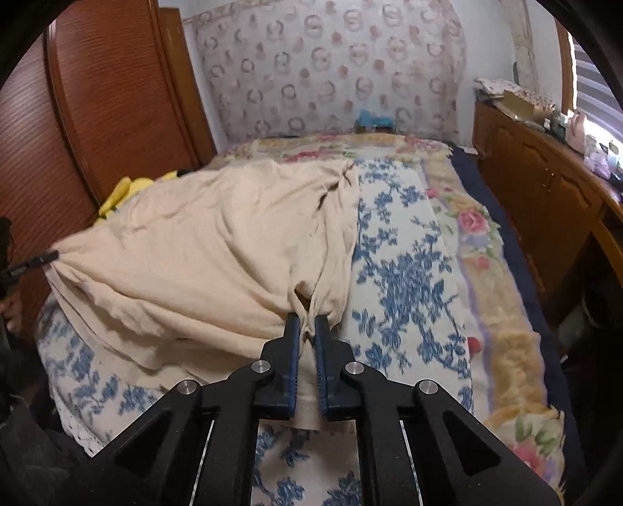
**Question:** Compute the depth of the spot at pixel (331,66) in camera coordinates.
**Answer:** 1478 mm

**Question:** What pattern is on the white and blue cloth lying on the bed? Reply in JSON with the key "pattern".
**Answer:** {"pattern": "floral"}

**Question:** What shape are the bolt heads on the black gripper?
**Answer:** The bolt heads are round.

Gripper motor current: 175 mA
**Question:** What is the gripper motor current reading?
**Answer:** It is 175 mA.

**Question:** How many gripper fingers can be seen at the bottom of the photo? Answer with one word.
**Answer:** Two

